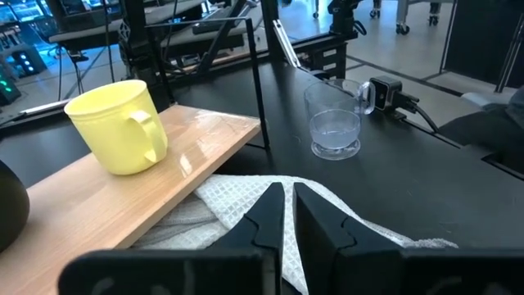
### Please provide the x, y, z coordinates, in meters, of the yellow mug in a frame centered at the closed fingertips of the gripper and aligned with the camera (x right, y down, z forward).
(-0.162, -0.056, 0.154)

